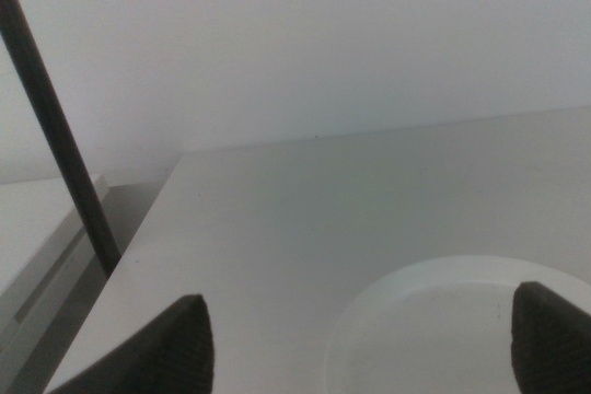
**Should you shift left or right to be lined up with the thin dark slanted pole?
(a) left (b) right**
(a)

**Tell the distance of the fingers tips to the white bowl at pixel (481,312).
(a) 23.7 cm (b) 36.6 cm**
(a)

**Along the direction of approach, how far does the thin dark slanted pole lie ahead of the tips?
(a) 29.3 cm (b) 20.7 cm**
(a)

